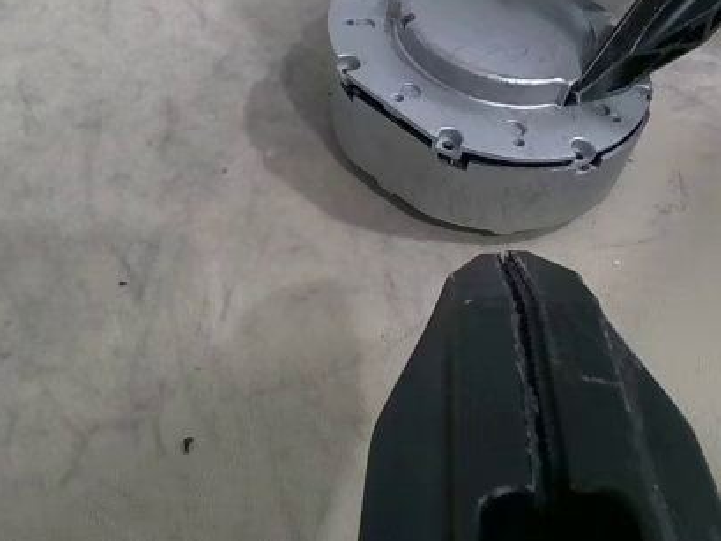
1. Report the depth value at the motor housing at pixel (476, 171). Give it in millimeters. Leave out the unit.
170
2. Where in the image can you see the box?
Box not found.
3. Find the real distance, not the image one, between point (355, 154) and point (388, 184). Give it in millimeters. Leave out the unit.
13
